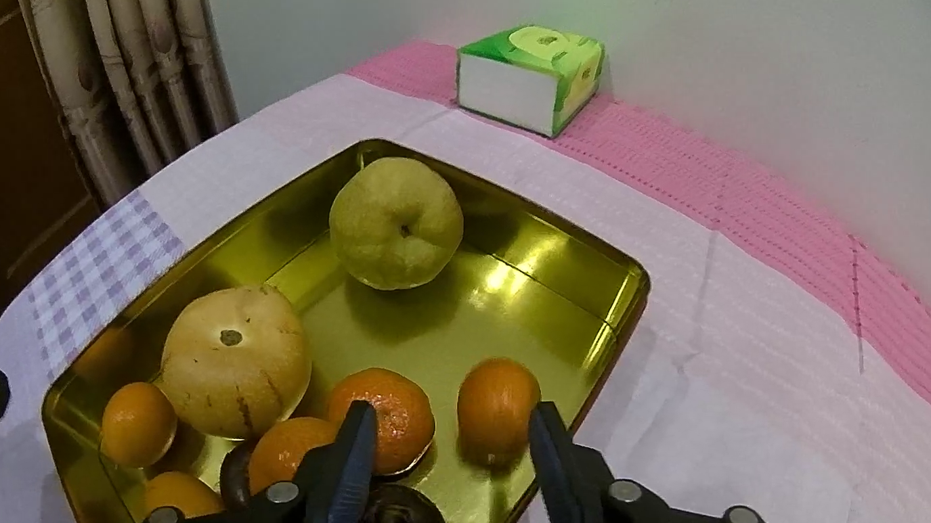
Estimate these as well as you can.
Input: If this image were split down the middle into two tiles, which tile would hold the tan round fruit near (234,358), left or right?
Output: left
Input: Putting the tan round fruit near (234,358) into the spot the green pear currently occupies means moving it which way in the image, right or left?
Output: right
